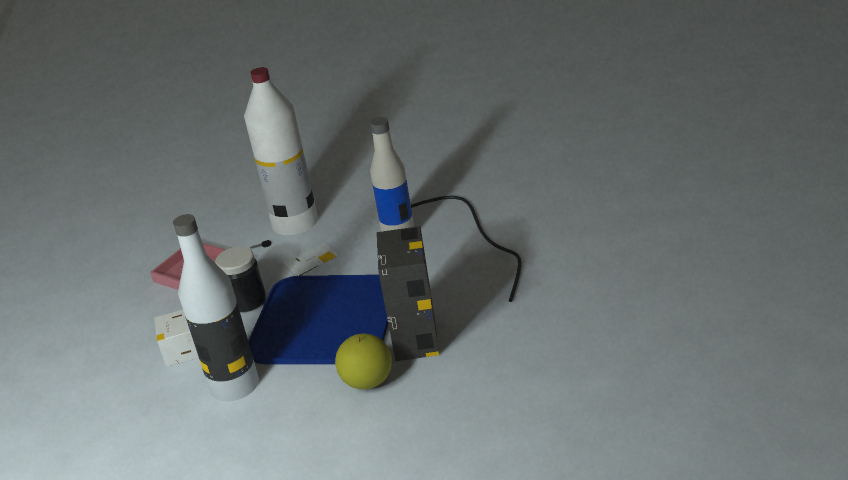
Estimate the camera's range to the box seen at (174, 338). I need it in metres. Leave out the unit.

1.62

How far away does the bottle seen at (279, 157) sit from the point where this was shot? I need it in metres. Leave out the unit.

1.82

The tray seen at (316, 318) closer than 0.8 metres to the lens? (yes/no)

No

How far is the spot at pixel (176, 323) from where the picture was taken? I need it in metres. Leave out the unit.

1.64

